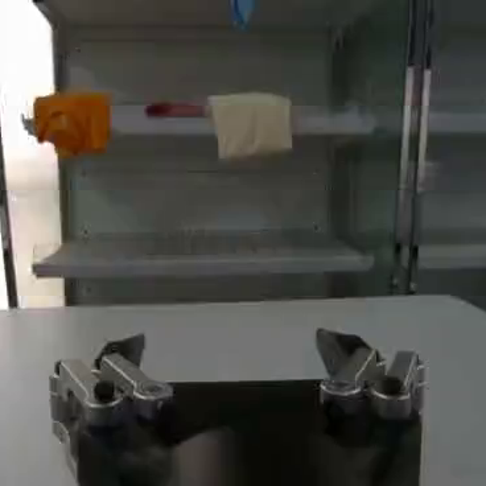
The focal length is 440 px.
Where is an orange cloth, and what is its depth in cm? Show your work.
Pixel: (69, 115)
Opposite edges: (35, 126), (109, 123)
Size in the image = √((109 - 35)² + (126 - 123)²) = 74 px
Physical size ≈ 18.2 cm
Depth = focal length · physical size / size in the image = 440 · 18.2 / 74 = 108.2 cm
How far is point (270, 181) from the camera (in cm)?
150.5
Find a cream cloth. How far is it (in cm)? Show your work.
Pixel: (251, 115)
Opposite edges: (213, 128), (290, 122)
Size in the image = √((290 - 213)² + (128 - 122)²) = 77 px
Physical size ≈ 19.5 cm
Depth = focal length · physical size / size in the image = 440 · 19.5 / 77 = 111.4 cm
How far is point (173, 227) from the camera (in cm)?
152.6
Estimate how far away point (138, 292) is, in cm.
153.5
